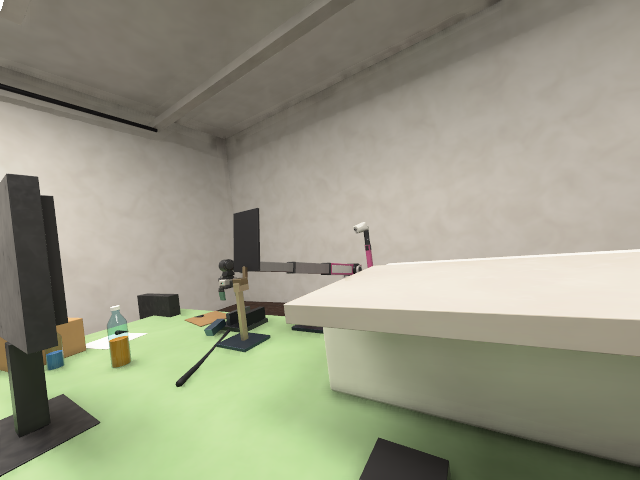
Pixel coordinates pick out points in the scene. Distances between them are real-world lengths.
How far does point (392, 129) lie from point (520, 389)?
415.6 centimetres

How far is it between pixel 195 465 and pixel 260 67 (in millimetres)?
4622

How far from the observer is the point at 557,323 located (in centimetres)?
28.6

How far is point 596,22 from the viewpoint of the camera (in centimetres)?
277.6

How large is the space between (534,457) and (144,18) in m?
4.477

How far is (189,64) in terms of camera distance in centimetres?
362.7

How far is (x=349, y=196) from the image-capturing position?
4482 mm

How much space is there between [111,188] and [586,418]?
5483 mm

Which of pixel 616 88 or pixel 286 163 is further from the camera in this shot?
pixel 286 163

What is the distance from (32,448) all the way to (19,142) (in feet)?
15.104

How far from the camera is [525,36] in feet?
10.159

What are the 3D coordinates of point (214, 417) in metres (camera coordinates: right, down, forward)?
(-0.284, 0.478, 0.675)

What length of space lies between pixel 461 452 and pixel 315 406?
342 millimetres

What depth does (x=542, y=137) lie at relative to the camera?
120.93 inches

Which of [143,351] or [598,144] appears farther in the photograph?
[598,144]

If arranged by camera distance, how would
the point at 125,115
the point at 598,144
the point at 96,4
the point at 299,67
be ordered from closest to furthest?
the point at 96,4 → the point at 598,144 → the point at 299,67 → the point at 125,115

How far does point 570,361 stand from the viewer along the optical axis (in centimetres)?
44.6

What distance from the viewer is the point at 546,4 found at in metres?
2.979

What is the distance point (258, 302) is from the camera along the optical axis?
18.957ft

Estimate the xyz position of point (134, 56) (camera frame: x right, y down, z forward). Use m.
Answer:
(-2.492, -2.466, 3.369)

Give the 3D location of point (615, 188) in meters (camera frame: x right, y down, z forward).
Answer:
(3.275, -0.571, 2.778)

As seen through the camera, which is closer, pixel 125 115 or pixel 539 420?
pixel 539 420

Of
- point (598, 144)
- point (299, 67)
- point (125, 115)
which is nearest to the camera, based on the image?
point (598, 144)
